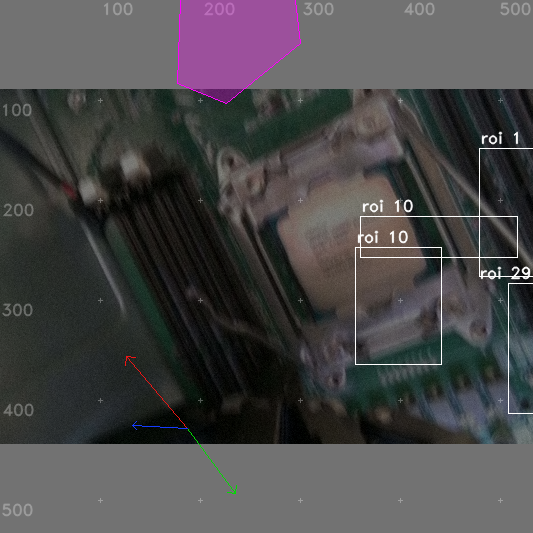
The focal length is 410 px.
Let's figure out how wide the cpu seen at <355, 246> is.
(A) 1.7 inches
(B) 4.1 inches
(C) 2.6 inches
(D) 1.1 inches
(A) 1.7 inches
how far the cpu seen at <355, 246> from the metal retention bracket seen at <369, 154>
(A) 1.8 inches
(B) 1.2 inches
(B) 1.2 inches
